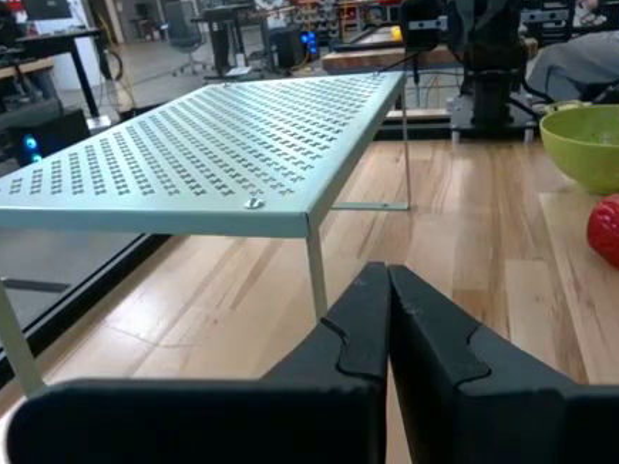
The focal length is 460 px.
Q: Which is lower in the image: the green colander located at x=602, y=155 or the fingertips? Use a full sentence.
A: In the image, the fingertips appear lower than the green colander located at x=602, y=155.
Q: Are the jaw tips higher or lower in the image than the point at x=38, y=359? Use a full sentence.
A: In the image, the jaw tips appear higher than the point at x=38, y=359.
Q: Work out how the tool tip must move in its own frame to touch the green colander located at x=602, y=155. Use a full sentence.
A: The fingertips will meet the green colander located at x=602, y=155 after a gripper-frame move of 9.5 in right, 1.8 in down and 13.4 in forward.
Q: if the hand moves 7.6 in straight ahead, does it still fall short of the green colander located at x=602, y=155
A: yep
